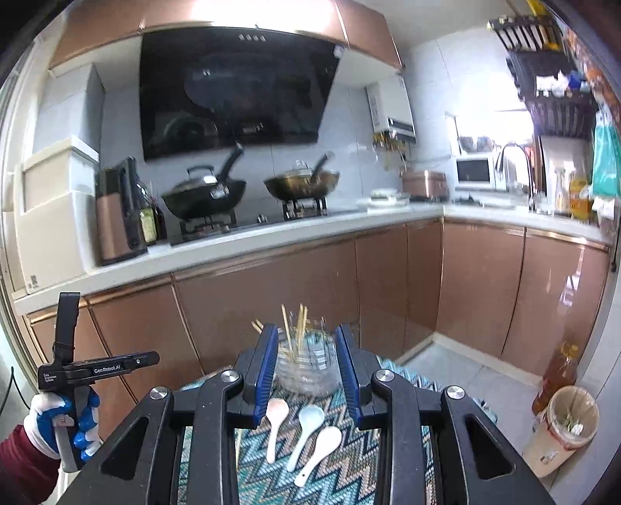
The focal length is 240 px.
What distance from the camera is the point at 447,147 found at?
131.5cm

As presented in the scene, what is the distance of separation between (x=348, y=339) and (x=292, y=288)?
59.0 cm

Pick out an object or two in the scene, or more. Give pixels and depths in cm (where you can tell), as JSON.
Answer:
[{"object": "lined bin", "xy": [562, 427]}, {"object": "oil bottle", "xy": [559, 373]}, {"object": "holder", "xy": [306, 368], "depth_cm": 46.0}]

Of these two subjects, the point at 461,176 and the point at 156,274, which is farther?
the point at 461,176

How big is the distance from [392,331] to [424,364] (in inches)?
14.45

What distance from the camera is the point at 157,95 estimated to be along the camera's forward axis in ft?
1.94

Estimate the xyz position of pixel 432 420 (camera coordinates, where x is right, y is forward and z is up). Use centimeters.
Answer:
(4.3, 6.1, -5.1)

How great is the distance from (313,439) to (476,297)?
1023 mm

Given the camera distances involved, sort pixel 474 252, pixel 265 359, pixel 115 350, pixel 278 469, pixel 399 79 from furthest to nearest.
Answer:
pixel 399 79
pixel 474 252
pixel 115 350
pixel 278 469
pixel 265 359

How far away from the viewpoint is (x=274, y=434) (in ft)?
1.24

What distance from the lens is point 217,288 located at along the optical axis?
23.08 inches

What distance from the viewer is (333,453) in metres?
0.33

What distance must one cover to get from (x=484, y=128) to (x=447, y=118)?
11.89 inches

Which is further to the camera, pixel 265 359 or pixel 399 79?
pixel 399 79

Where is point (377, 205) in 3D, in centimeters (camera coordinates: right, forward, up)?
(32.1, 102.8, 29.5)

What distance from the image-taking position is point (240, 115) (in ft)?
2.82

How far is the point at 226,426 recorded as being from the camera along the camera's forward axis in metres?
0.05

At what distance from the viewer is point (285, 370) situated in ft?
1.59
